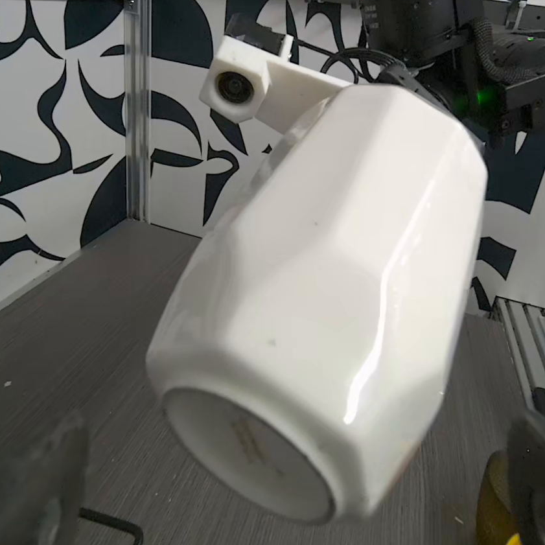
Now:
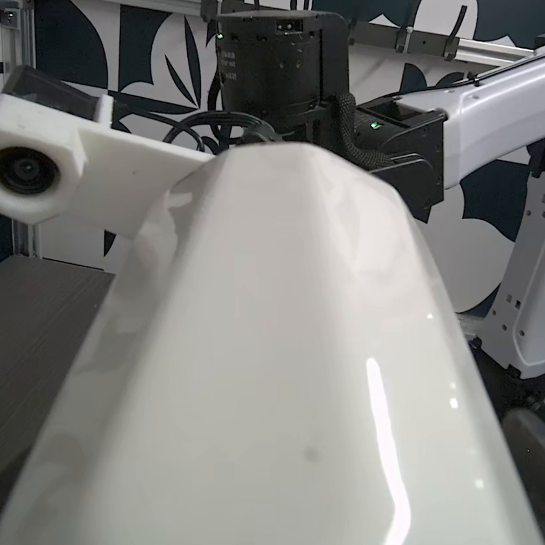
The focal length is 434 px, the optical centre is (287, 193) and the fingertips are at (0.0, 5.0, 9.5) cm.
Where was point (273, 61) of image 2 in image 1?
[408, 4]
